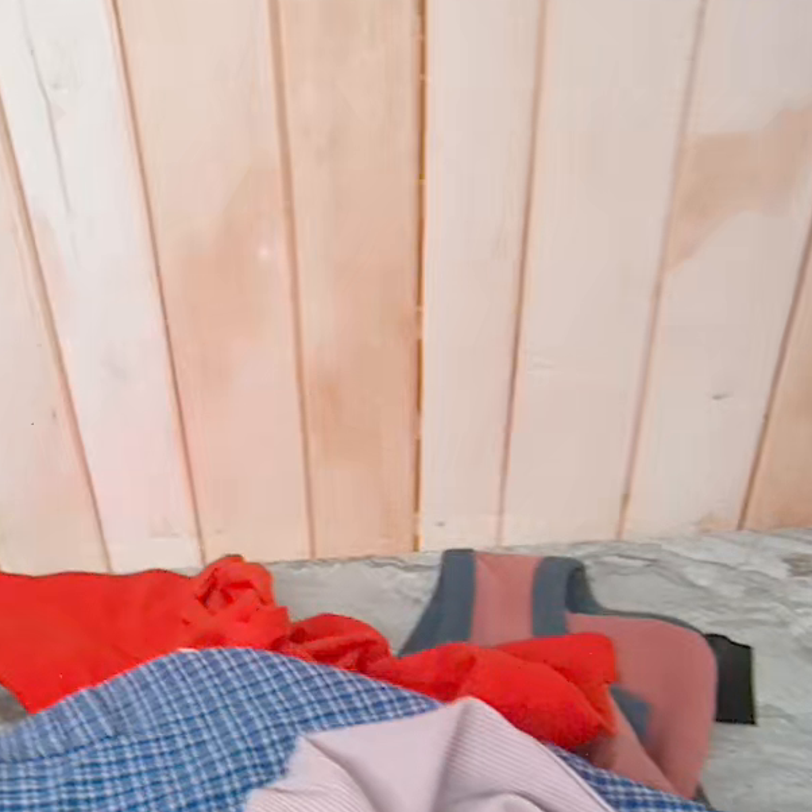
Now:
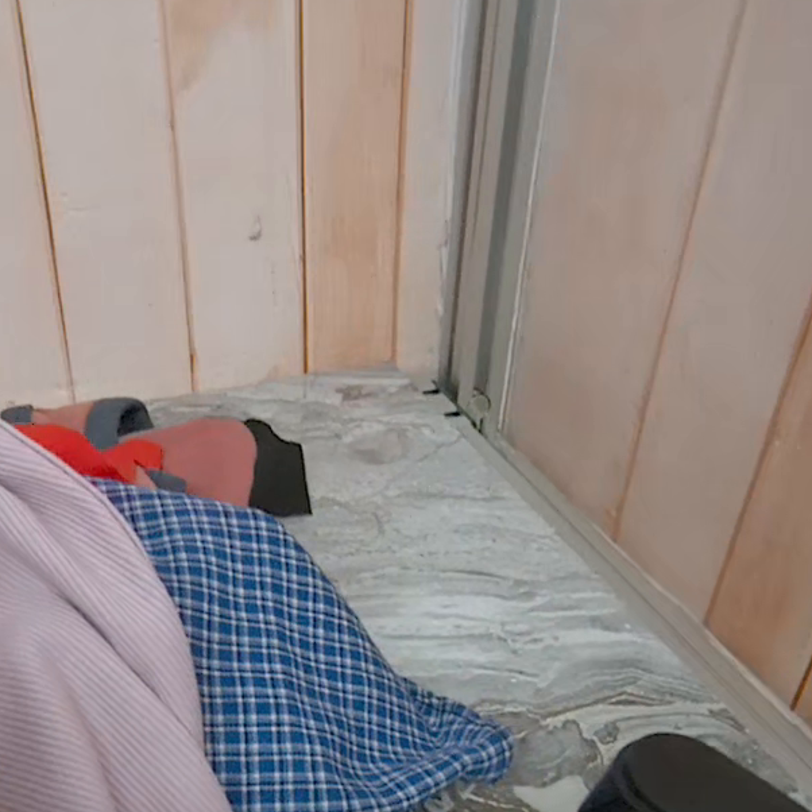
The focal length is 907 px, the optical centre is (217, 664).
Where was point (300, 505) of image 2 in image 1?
[745, 713]
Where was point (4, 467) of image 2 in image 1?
[566, 809]
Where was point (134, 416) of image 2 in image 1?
[577, 583]
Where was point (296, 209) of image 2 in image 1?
[767, 372]
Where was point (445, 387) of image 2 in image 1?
out of view
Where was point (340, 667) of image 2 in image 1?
out of view
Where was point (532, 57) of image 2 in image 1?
out of view
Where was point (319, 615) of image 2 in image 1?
out of view
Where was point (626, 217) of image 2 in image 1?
out of view
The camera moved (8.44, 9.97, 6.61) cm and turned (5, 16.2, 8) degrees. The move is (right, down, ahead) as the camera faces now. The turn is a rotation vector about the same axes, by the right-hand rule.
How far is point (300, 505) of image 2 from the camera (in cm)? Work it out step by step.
In image 1: (745, 713)
Lens distortion: small, but non-square pixels can throw off triangulation
Estimated depth ≈ 39.8 cm
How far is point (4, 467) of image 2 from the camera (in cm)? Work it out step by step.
In image 1: (566, 809)
Lens distortion: small, but non-square pixels can throw off triangulation
Estimated depth ≈ 21.4 cm
